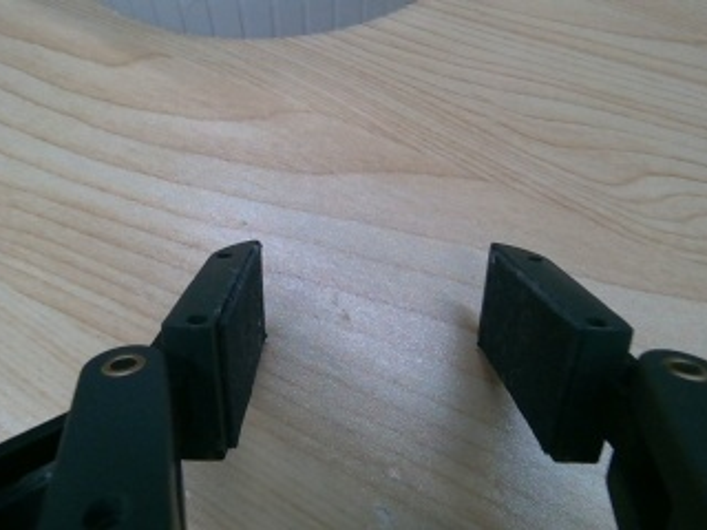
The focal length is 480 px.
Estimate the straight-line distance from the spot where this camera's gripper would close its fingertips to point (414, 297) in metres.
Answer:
0.01

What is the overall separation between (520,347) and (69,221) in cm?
11.1

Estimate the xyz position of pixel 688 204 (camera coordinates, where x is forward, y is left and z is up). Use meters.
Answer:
(0.131, -0.090, 0.016)

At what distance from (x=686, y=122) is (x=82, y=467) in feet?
0.57

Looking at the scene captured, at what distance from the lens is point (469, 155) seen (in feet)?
0.45

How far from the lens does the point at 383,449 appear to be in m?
0.10

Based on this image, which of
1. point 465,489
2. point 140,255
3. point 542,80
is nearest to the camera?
point 465,489

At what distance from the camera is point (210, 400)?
0.223 feet

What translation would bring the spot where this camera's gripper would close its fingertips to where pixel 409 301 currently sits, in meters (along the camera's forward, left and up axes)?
(0.001, -0.009, -0.002)

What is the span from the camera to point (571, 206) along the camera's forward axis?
5.08 inches

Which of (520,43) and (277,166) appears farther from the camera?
(520,43)

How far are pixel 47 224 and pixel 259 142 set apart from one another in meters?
0.06

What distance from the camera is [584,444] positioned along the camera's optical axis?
2.94 inches

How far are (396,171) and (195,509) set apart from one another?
0.308 ft

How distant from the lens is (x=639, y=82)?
0.15 m

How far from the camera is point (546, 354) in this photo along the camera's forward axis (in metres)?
0.07

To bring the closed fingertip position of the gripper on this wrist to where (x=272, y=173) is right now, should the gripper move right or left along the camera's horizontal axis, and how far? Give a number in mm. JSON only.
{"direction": "left", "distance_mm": 27}

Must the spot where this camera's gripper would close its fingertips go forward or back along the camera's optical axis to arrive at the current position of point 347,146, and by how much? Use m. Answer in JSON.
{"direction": "forward", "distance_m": 0.024}

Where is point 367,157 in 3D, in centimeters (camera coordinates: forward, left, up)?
(13.5, -0.4, 3.0)

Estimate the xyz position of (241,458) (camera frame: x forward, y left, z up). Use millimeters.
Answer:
(95, 22, -39)

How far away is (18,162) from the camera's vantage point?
5.10 inches

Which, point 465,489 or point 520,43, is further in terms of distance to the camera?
point 520,43

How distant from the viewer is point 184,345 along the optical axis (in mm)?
66

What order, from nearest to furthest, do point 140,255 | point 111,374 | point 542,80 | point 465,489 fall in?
point 111,374 → point 465,489 → point 140,255 → point 542,80

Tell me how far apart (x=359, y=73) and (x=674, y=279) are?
10.5 cm

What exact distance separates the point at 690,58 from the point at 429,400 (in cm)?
14.8
